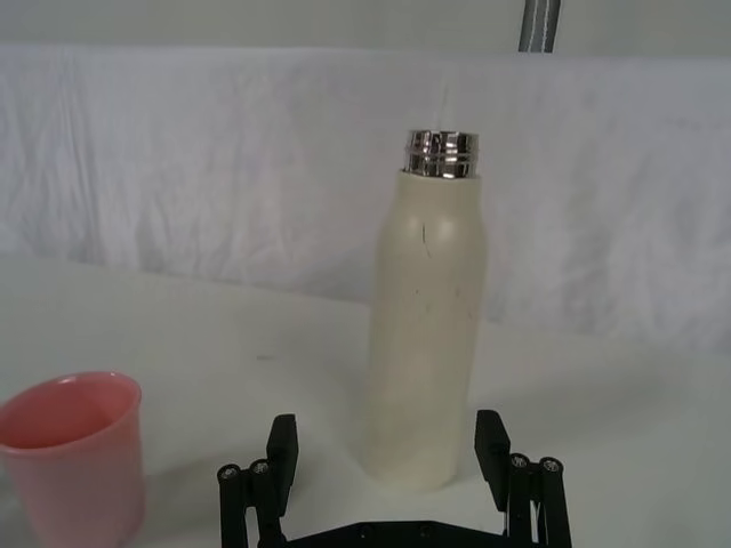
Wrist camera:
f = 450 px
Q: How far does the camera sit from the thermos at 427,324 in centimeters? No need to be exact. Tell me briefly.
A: 25 centimetres, roughly.
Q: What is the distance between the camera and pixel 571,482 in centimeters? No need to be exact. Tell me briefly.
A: 31 centimetres or so.
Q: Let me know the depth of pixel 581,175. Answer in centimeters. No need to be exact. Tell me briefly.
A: 53 centimetres, roughly.
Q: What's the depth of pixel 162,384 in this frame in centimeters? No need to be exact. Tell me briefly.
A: Approximately 40 centimetres.
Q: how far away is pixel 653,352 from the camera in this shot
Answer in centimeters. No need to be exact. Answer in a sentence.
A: That's 50 centimetres.
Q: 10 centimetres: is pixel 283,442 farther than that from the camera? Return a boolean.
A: True
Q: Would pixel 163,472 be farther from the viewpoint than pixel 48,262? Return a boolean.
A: False
